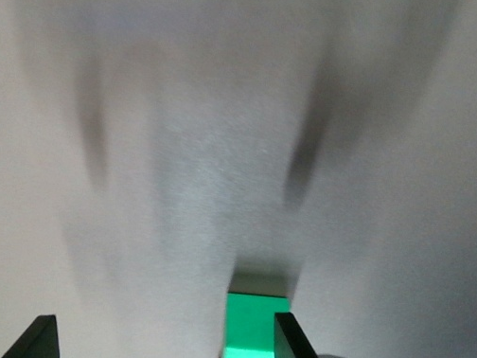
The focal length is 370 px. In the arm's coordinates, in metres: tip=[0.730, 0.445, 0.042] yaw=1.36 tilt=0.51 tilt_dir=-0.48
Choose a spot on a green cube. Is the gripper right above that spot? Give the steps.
Green cube: pixel (256, 337)
Spot straight below the gripper: (180, 255)
Offset right in the image ≈ 0.043 m
Offset up in the image ≈ -0.027 m
Image right, in the arm's axes = (cos(yaw), sin(yaw)) = (cos(1.36), sin(1.36)) = (0.209, 0.978)
Image up, in the arm's axes = (-sin(yaw), cos(yaw)) = (-0.978, 0.209)
Move = offset right · image right + offset up · image up = 0.043 · (0.209, 0.978) + (-0.027) · (-0.978, 0.209) = (0.035, 0.036) m
Target = tip + move = (0.730, 0.445) + (0.035, 0.036) = (0.765, 0.481) m
Length of the move = √(0.035² + 0.036²) = 0.050 m
Lined up (within 0.02 m)? 0.050 ≥ 0.02, so no
